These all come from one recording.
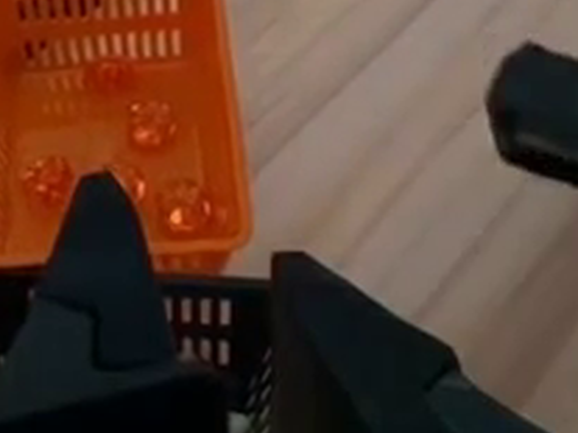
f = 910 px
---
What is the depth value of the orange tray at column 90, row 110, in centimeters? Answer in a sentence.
The camera sees the orange tray at column 90, row 110 at a depth of 42.3 cm.
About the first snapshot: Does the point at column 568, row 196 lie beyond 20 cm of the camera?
yes
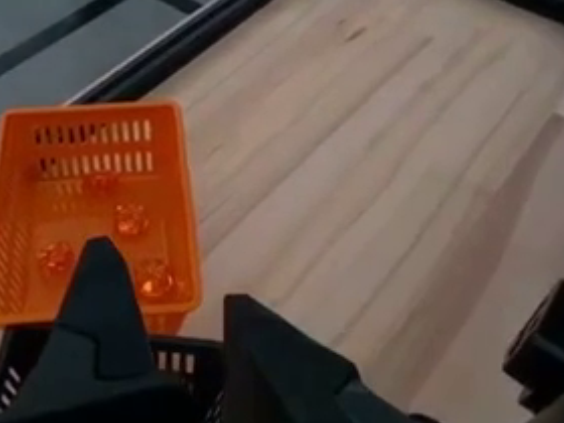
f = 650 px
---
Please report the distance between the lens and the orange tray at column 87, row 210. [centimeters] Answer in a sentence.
The photo places the orange tray at column 87, row 210 at a depth of 41.9 cm.
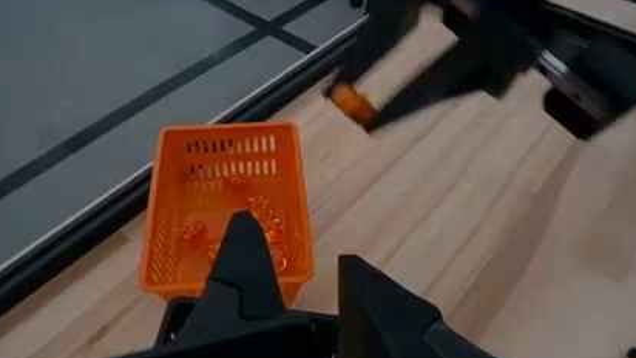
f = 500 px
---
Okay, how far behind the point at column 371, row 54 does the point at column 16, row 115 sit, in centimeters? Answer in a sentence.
The extra depth of the point at column 16, row 115 over the point at column 371, row 54 is 152.3 cm.
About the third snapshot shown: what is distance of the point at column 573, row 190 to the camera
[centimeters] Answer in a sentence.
The point at column 573, row 190 is at a depth of 46.1 cm.
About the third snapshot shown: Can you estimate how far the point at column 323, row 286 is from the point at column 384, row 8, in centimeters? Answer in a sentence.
The 3D distance between the point at column 384, row 8 and the point at column 323, row 286 comes to 22.0 cm.
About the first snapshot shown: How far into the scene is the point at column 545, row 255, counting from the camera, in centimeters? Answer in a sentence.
The estimated depth of the point at column 545, row 255 from the camera is 39.7 cm.
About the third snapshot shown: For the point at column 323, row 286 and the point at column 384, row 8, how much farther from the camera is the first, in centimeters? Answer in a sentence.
Relative to the camera, the point at column 323, row 286 is deeper than the point at column 384, row 8 by 14.4 cm.
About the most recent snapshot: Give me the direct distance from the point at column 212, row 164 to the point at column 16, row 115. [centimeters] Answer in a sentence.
The point at column 212, row 164 and the point at column 16, row 115 sit about 166.8 cm from each other.
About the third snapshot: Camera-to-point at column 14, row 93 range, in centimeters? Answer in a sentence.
The range from the camera to the point at column 14, row 93 is 184.4 cm.
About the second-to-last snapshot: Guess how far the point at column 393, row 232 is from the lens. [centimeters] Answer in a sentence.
In camera coordinates, the point at column 393, row 232 has a depth of 44.1 cm.
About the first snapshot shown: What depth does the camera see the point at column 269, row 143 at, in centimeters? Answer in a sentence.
The point at column 269, row 143 has a depth from the camera of 42.2 cm.
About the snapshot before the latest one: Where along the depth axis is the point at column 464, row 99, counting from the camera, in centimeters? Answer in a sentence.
Seen from the camera, the point at column 464, row 99 lies at a depth of 53.5 cm.
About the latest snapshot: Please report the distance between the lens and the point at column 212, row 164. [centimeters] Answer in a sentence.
From the lens, the point at column 212, row 164 is about 43.8 cm away.
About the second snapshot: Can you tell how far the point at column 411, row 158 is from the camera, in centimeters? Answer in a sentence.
The distance from the camera to the point at column 411, row 158 is 48.8 cm.
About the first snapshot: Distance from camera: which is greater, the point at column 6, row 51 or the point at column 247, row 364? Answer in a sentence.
Of the point at column 6, row 51 and the point at column 247, row 364, the more distant from the viewpoint is the point at column 6, row 51.
